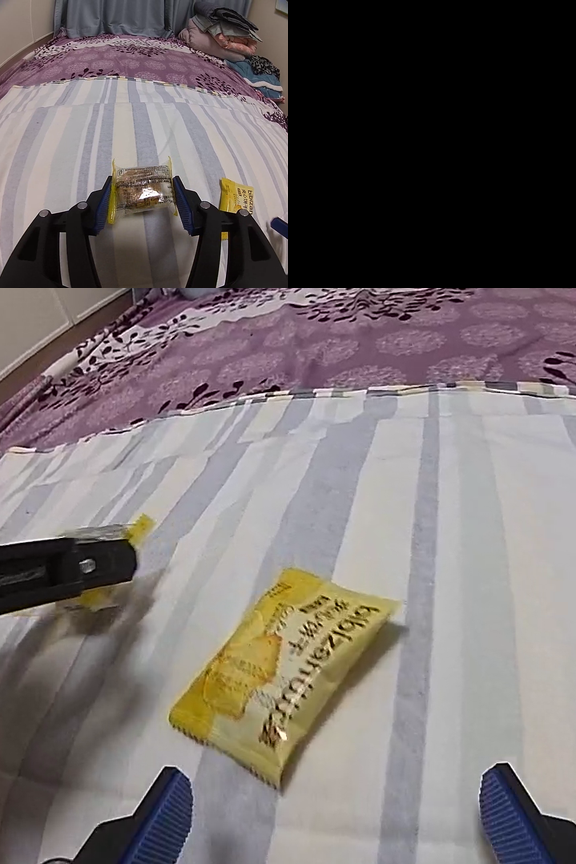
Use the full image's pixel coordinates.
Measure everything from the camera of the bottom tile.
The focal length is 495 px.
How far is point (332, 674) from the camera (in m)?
0.154
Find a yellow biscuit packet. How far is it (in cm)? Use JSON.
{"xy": [286, 668], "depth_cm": 15.5}
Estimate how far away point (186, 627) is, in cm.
20.4
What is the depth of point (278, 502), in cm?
25.6
